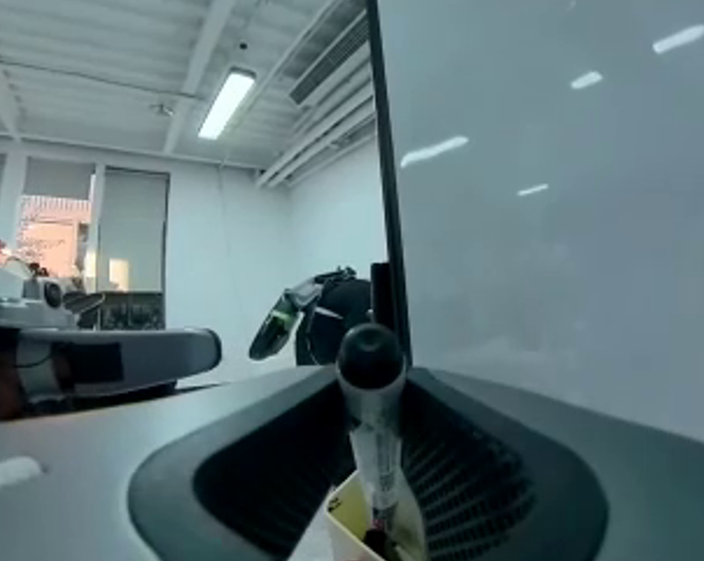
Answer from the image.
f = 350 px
**Question:** How much distance separates the camera from the surface at <306, 178>? Report lengths in metres. Leave out the unit.
**Answer:** 4.21

**Question:** Work out whether the surface at <171, 236> or the surface at <110, 19> is the more distant one.
**Answer:** surface at <171, 236>

**Question:** Which sits closer to the camera, the surface at <264, 47> or the surface at <588, 210>, in this frame?
**Answer:** surface at <588, 210>

**Question:** From where this photo was taken, how far away is the surface at <444, 98>? Report lengths in metres. Leave out the unit.
**Answer:** 0.27

**Question:** Estimate how far from the lens the surface at <593, 324> is. Report lengths in metres. Leave out the unit.
**Answer:** 0.19

